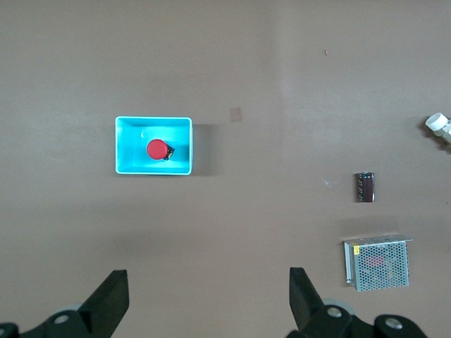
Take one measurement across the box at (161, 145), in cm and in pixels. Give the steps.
Actual size ~ 15.2 cm
Edges: (115, 145), (192, 145)
Apparent size = 192 - 115 = 77 px
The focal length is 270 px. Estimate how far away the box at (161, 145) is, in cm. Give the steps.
Distance from the camera = focal length * actual size / apparent size = 270 * 15.2 / 77 = 53.3 cm
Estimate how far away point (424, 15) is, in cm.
56.6
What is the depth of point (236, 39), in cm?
56.9
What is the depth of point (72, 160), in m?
0.585
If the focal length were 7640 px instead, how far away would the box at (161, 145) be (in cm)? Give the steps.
Distance from the camera = focal length * actual size / apparent size = 7640 * 15.2 / 77 = 1508.2 cm
